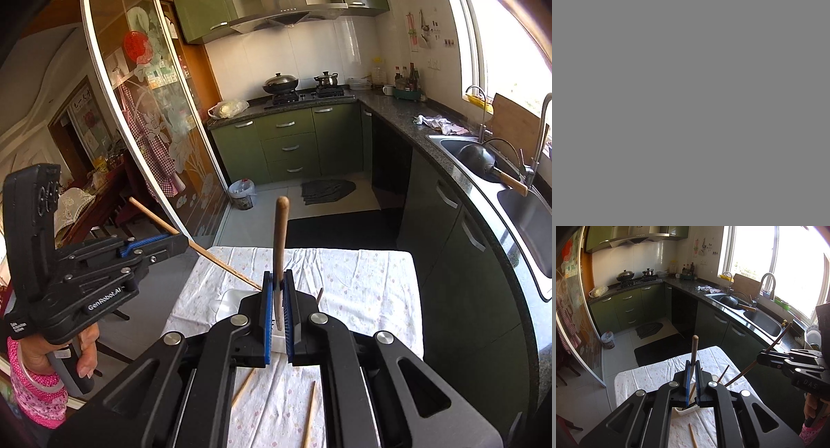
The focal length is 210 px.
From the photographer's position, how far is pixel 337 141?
1.64 metres

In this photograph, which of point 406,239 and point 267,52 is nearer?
point 406,239

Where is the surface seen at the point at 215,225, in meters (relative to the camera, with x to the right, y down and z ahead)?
(-0.481, -0.014, 1.704)

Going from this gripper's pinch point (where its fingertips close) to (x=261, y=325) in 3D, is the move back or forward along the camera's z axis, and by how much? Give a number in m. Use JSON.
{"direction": "back", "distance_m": 0.051}

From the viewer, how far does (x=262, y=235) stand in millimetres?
1670

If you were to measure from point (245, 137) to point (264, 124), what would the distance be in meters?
0.20

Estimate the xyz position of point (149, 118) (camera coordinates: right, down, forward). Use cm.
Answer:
(-73.2, -64.9, 97.9)

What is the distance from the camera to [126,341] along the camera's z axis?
1178 mm

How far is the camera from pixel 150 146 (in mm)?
1010

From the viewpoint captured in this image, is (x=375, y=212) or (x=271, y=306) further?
(x=375, y=212)

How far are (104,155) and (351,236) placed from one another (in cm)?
261.6

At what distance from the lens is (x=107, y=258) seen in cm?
14.2

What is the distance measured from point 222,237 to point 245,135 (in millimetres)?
886

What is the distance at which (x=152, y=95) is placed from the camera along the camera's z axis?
96.8 cm

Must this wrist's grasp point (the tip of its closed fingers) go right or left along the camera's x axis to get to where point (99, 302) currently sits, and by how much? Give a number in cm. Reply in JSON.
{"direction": "left", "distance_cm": 10.0}

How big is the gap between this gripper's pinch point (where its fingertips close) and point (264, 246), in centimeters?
144.5

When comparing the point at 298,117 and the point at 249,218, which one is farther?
the point at 249,218

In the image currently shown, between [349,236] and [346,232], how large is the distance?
0.06 meters

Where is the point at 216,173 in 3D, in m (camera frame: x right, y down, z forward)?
(-0.513, -0.482, 1.807)

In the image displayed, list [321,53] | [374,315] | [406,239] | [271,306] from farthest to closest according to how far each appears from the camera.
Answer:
1. [321,53]
2. [406,239]
3. [374,315]
4. [271,306]

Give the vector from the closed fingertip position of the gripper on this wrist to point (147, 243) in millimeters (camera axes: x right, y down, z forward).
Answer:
(-106, -23, 23)

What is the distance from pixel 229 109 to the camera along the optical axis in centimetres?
156.7

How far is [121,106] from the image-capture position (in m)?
0.74

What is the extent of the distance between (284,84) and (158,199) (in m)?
1.32

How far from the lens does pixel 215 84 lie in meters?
1.79

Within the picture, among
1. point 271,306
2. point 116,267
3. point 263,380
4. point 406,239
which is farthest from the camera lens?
point 406,239

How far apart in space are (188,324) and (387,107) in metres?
1.53
